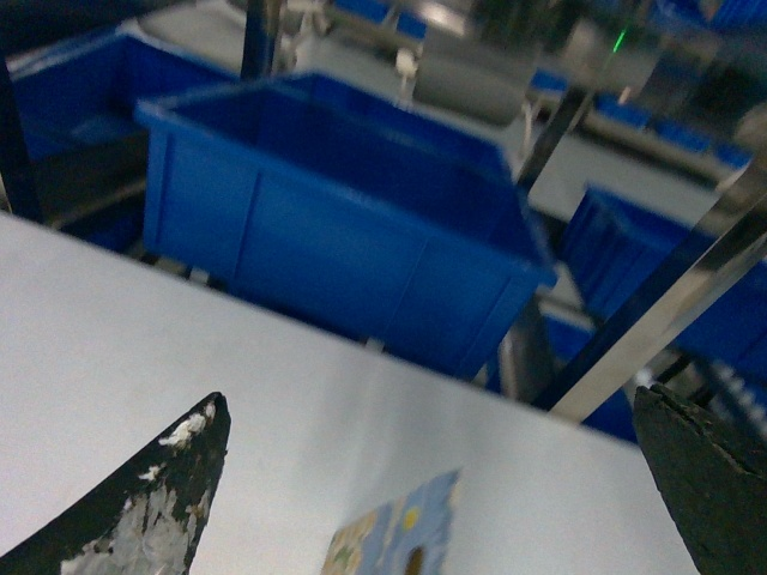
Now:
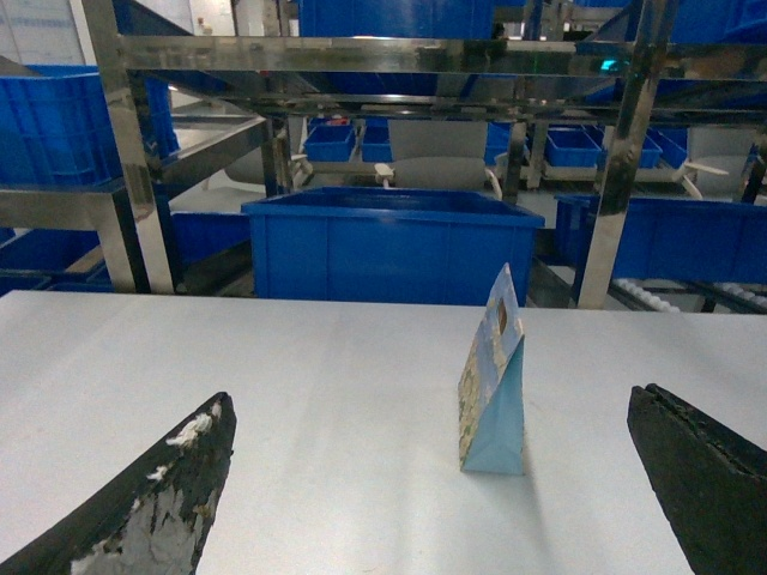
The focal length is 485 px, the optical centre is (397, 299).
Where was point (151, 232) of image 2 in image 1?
out of view
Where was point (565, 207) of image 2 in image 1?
[592, 205]
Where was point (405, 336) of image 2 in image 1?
[299, 403]
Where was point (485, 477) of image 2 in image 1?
out of view
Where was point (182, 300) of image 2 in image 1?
[5, 229]
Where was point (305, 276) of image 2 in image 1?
[206, 239]
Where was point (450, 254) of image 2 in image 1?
[412, 279]
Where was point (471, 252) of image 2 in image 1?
[442, 285]
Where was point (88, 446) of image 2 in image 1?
out of view
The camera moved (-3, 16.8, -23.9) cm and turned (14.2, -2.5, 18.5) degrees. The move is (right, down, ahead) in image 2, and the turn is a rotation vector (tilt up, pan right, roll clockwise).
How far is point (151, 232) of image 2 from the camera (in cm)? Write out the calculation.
In image 1: out of view, so can't triangulate
Depth by eye: about 68.7 cm
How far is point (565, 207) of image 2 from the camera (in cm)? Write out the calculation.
In image 1: (592, 205)
Lens distortion: small
With the camera's turn undone = (592, 205) rotated by (-14.2, 2.5, -18.5) degrees = (589, 264)
Shift in y = 264 - 207 = 57 px
Pixels from centre = 264 - 299 = -35 px
Depth = (focal length * move down - pixels from centre * move ahead) / shift = (485 * 16.8 - (-35) * (-23.9)) / 57 = (8148 - 836.5) / 57 = 7311.5 / 57 = 128.3 cm
